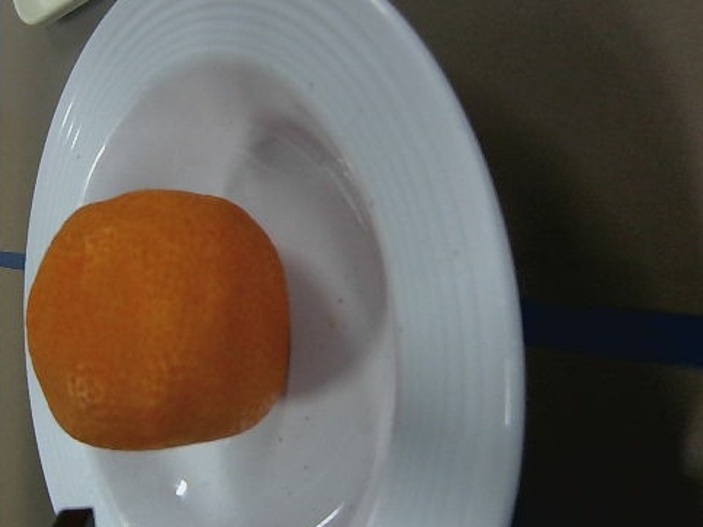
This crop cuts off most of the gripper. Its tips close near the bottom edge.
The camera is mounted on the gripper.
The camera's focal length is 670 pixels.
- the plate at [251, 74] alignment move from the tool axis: Left: 1.2 cm, up: 11.0 cm.
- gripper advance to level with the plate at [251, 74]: 3.0 cm.
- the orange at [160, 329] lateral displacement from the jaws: Left: 3.3 cm.
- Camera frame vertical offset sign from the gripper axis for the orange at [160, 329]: Up.
